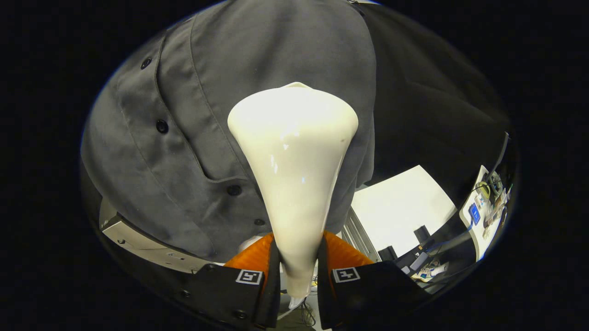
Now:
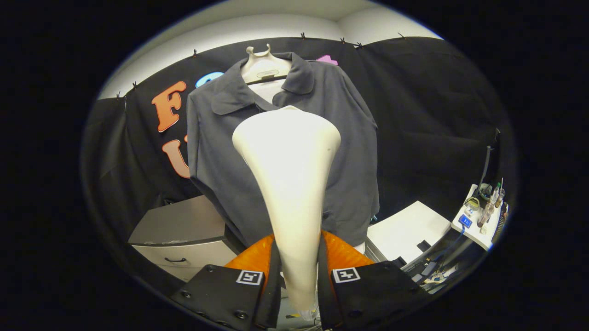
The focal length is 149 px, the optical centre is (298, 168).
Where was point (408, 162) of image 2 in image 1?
[412, 116]
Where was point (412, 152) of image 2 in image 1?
[417, 104]
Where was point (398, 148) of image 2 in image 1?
[399, 97]
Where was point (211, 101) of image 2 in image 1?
out of view
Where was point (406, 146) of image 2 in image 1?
[410, 96]
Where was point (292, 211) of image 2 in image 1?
moved
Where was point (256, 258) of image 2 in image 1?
on the gripper
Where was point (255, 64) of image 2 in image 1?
out of view
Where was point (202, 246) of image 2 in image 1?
out of view
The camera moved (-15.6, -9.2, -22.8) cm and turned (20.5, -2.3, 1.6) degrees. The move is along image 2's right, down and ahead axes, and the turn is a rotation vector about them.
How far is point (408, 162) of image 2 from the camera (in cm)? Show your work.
Same point in image 1: (412, 116)
Lens distortion: too large to triangulate
Estimated depth ≈ 95.1 cm
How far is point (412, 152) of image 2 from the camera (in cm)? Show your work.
Same point in image 1: (417, 104)
Lens distortion: too large to triangulate
Estimated depth ≈ 90.5 cm
